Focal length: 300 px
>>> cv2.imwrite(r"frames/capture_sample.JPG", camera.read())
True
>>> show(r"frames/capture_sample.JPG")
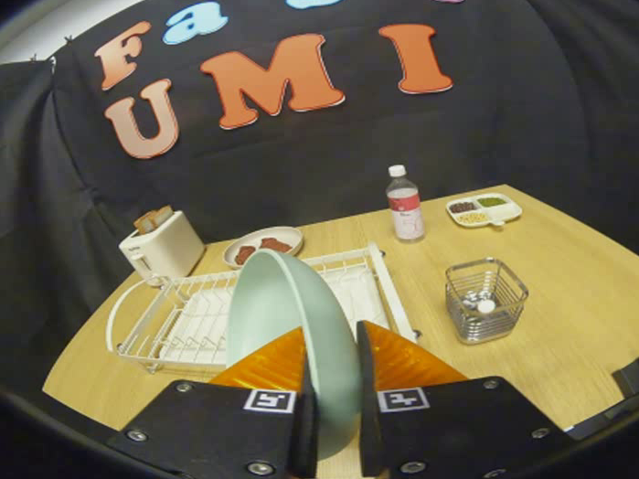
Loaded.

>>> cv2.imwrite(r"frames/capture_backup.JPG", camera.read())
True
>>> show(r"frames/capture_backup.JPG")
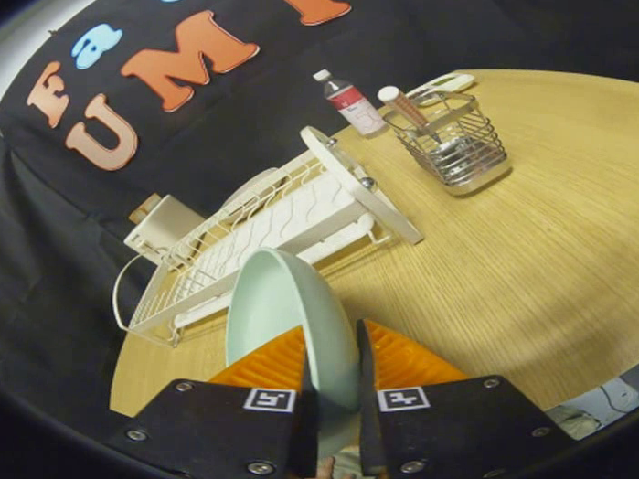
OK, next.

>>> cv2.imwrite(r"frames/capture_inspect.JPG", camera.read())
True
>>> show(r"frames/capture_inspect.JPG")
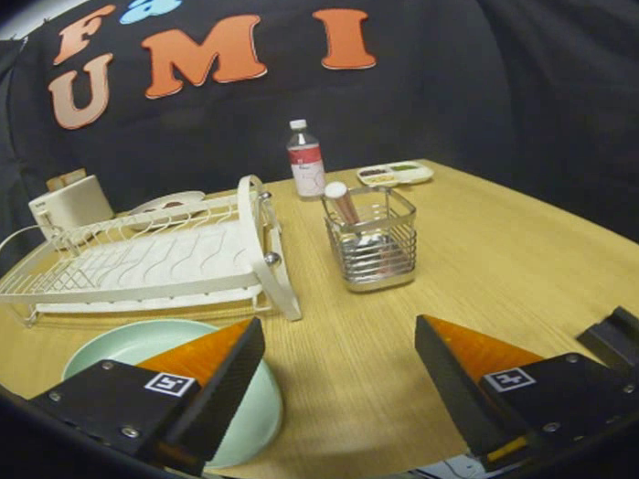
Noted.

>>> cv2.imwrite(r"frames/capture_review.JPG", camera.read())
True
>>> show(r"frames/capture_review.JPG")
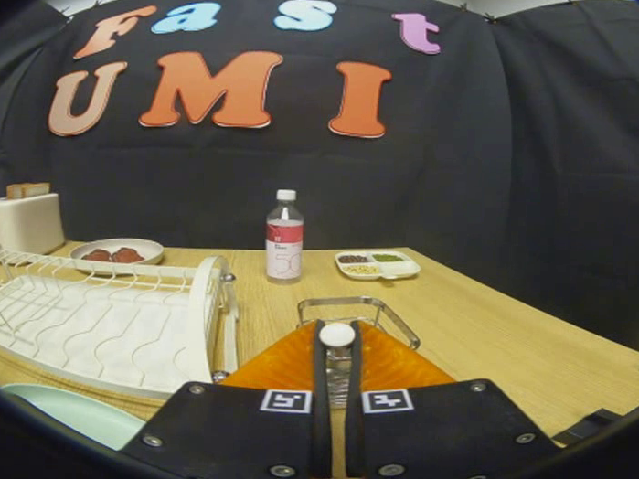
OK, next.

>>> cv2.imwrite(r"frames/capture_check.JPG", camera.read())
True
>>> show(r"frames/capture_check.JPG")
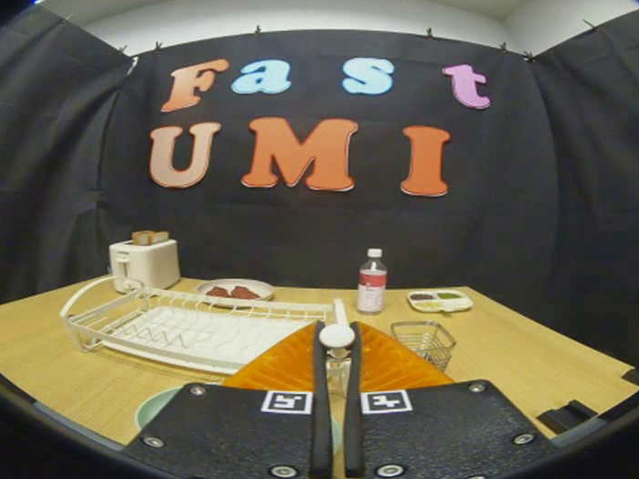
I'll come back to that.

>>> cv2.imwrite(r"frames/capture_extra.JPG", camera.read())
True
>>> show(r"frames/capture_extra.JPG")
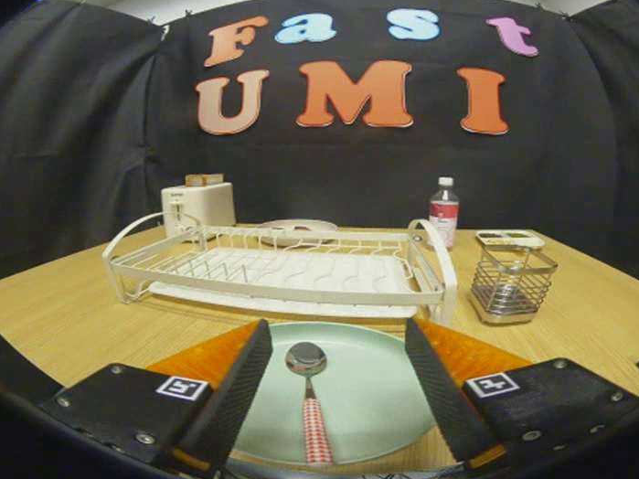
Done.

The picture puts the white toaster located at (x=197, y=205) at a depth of 65 cm.
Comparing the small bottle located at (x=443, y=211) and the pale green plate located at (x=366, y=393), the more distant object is the small bottle.
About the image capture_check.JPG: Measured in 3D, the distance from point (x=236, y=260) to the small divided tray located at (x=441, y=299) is 61 cm.
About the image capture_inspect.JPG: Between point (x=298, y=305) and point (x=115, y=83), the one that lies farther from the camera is point (x=115, y=83).
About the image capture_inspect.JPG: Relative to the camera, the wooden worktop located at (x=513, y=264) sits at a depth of 28 cm.
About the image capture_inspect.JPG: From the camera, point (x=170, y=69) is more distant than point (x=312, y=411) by 42 cm.
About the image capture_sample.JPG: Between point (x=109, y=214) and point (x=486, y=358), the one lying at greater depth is point (x=109, y=214).
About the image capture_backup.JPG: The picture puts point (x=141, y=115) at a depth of 69 cm.
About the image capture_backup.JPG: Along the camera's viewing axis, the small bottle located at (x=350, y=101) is 51 cm out.
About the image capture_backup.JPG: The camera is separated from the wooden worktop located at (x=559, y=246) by 15 cm.
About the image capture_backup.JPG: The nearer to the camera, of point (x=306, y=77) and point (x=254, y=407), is point (x=254, y=407).
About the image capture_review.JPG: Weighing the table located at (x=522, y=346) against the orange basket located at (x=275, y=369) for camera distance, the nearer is the orange basket.
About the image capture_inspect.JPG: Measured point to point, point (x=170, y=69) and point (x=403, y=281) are 80 cm apart.
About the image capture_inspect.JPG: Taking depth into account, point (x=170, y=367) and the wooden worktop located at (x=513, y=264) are 33 cm apart.
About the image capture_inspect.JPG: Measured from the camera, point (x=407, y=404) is 17 cm away.
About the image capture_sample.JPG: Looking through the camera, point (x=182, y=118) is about 71 cm away.
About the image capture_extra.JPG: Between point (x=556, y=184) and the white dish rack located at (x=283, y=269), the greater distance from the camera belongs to point (x=556, y=184).
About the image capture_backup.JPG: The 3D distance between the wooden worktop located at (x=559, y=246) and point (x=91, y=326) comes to 119 cm.
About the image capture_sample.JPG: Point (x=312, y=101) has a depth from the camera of 68 cm.
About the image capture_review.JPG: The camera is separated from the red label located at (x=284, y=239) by 49 cm.
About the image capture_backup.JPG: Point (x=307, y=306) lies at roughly 12 cm from the camera.
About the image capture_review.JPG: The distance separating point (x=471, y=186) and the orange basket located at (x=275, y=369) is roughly 88 cm.
